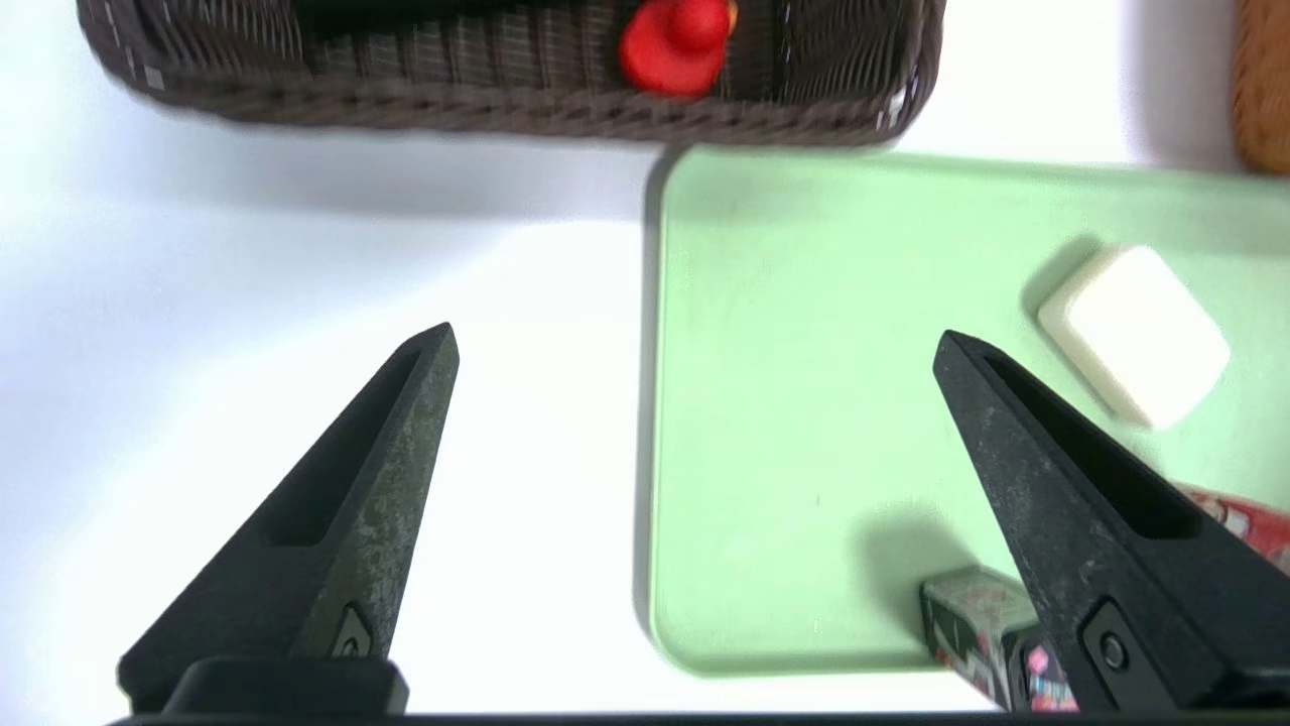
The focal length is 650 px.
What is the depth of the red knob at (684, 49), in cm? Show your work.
Real size: about 4.8 cm
Endpoints: (619, 49), (726, 49)
Size in pixels = 726 - 619 = 107 px
Depth = focal length * real size / size in pixels = 650 * 4.8 / 107 = 29.2 cm
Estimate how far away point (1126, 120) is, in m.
0.358
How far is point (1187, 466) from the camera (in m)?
0.359
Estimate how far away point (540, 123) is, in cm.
22.7
